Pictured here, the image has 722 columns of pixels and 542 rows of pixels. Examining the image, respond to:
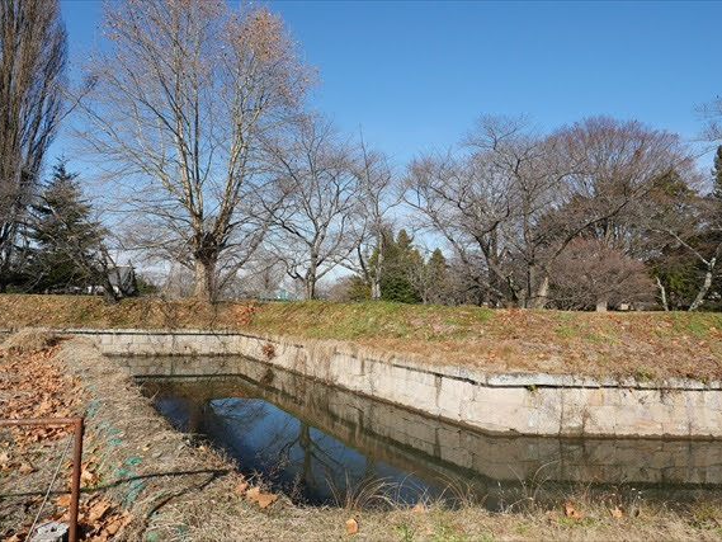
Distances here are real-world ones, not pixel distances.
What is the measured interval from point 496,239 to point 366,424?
1129cm

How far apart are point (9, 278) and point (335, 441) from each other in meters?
19.8

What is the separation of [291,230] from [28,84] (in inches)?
570

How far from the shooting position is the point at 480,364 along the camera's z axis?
832cm

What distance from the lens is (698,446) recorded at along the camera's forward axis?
742cm

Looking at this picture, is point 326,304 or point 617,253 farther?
point 617,253

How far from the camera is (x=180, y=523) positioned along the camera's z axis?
3.09 meters

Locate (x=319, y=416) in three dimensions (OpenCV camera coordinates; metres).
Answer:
(-0.88, 3.06, 9.42)

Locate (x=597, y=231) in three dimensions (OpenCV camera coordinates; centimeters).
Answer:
(1258, -210, 2453)

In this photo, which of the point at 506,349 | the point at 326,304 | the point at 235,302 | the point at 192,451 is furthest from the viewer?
the point at 235,302

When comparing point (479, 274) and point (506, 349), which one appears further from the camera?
point (479, 274)

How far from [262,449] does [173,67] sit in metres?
15.0

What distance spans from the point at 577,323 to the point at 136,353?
46.6 feet

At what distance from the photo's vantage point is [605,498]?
226 inches

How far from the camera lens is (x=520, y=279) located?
66.0 feet

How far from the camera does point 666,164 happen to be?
22.6 meters

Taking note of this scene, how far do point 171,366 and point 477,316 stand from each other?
10.1 metres

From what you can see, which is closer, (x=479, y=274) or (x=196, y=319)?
(x=196, y=319)

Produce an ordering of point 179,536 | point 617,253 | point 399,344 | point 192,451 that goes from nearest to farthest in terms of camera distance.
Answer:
point 179,536, point 192,451, point 399,344, point 617,253

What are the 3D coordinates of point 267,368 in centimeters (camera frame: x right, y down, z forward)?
(-302, 314, 1438)

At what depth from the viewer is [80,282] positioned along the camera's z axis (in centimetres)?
2333

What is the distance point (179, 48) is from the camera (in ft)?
53.7

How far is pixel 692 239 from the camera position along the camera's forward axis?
23.1 m
